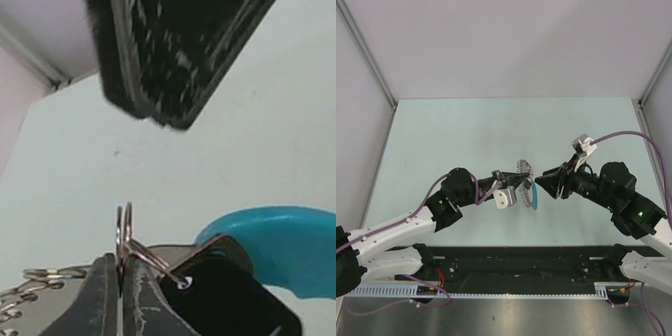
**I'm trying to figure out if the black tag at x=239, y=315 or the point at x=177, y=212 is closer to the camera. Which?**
black tag at x=239, y=315

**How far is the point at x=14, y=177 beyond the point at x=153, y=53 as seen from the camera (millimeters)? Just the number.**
699

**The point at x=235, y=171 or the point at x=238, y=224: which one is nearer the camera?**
point at x=238, y=224

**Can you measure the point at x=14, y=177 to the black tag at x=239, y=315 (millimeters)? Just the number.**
705

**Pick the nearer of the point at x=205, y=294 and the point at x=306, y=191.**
point at x=205, y=294

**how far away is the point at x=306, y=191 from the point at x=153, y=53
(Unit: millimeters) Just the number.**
398

